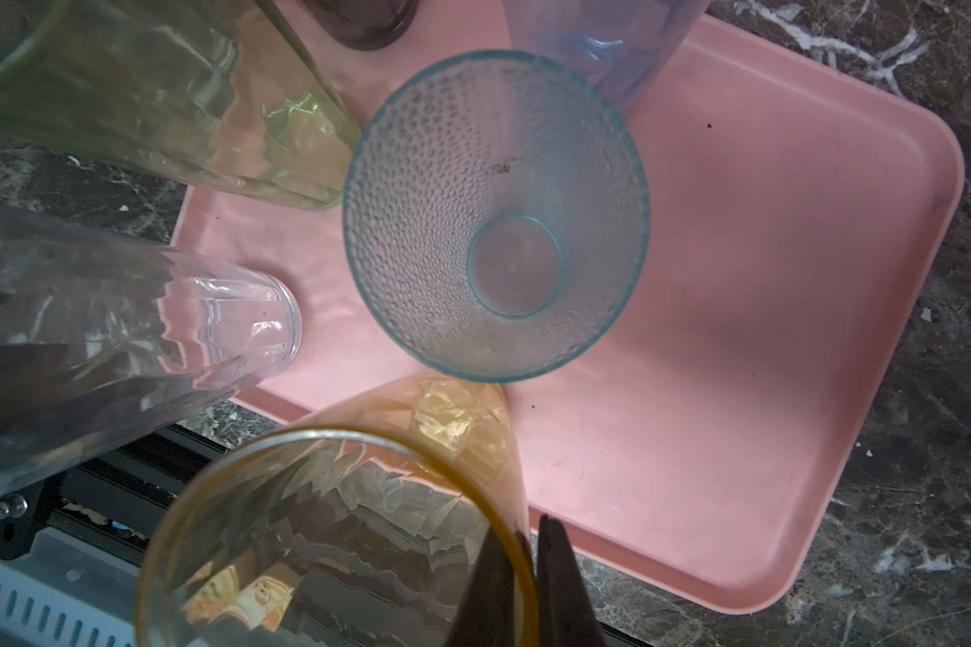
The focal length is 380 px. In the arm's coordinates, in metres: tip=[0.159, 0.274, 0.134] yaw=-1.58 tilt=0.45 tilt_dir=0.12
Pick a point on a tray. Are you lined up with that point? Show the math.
Tray: pixel (687, 437)
Spot straight below the gripper: (516, 539)
Gap right in the picture: about 0.089 m
Gap up in the picture: about -0.011 m (measured in the arm's xy plane; from this camera angle, the point appears above the landing spot)
Picture right, in the arm's axes = (cos(yaw), sin(yaw)) = (cos(-1.58), sin(-1.58)) = (-0.009, -1.000)
Picture up, in the arm's axes = (-sin(yaw), cos(yaw)) = (1.000, -0.009)
Move = gap right * picture right + gap up * picture up = 0.089 * (-0.009, -1.000) + (-0.011) * (1.000, -0.009) = (-0.012, -0.089) m
New position = tip + move = (0.159, 0.274) + (-0.012, -0.089) = (0.147, 0.185) m
Distance to move = sqrt((-0.012)^2 + (-0.089)^2) = 0.090 m
Lined up (within 0.02 m)? 0.090 >= 0.02, so no
